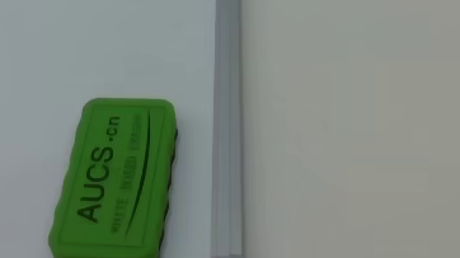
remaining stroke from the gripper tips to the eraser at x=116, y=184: 26.3 centimeters
